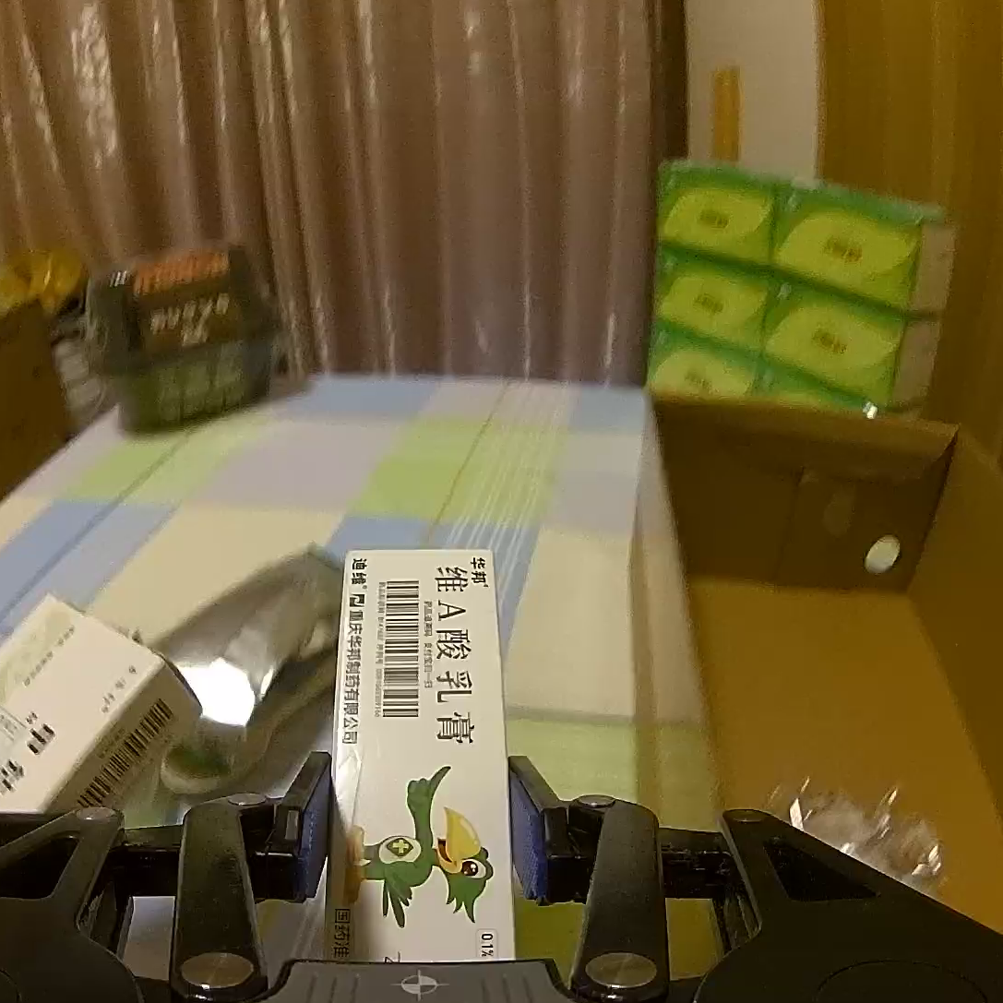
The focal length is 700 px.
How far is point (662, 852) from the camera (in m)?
0.080
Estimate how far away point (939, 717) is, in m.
0.316
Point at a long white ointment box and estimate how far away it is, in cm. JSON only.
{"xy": [421, 705], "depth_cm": 13.3}
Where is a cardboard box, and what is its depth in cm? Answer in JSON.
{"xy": [881, 669], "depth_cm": 35.1}
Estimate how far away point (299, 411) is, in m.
0.683
